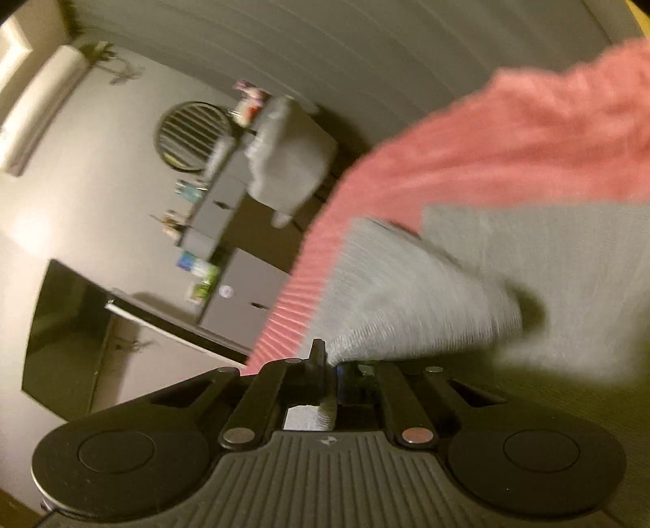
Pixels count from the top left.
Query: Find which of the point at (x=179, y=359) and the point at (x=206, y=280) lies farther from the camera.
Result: The point at (x=179, y=359).
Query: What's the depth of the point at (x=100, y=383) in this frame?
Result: Around 5.0 feet.
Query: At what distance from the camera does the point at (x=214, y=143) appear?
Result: Around 5.2 feet.
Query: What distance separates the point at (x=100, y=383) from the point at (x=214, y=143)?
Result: Around 5.7 feet.
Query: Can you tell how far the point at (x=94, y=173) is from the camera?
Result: Around 4.4 feet.
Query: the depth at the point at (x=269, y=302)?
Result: Around 4.7 feet.
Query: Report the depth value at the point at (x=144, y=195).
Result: Around 4.9 feet.
